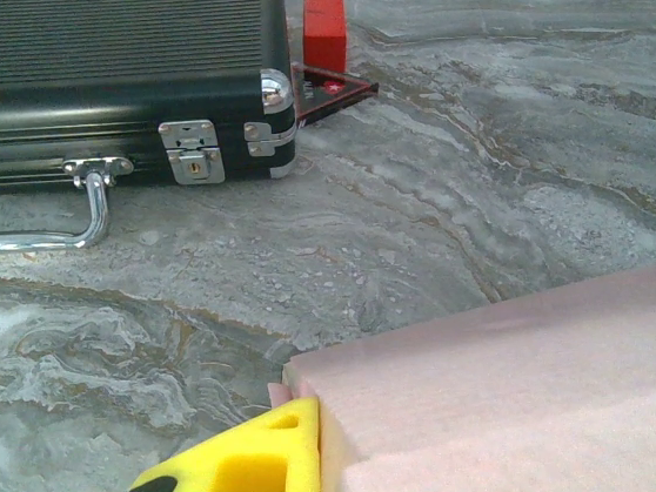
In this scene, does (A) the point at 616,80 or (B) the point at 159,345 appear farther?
(A) the point at 616,80

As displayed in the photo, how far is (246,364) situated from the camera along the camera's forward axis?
200 mm

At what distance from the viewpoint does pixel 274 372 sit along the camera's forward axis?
0.650ft

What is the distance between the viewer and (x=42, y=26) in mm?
251

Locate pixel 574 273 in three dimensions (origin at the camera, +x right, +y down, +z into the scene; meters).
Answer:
(0.123, 0.014, 0.232)

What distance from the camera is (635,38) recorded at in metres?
0.371

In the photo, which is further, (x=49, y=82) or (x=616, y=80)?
(x=616, y=80)

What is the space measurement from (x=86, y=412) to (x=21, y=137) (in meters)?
0.135

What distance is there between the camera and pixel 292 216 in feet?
0.832

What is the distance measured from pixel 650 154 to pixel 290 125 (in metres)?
0.223

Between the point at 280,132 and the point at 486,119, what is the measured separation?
15.0 centimetres

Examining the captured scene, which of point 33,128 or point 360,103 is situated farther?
point 360,103

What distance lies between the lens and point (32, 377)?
0.639 feet

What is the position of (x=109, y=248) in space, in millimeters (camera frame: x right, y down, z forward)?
(-115, 1, 239)

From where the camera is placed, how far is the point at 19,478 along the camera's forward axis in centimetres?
17.0

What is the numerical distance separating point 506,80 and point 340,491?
1.107ft

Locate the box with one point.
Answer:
(497,409)

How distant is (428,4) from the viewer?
1.329ft
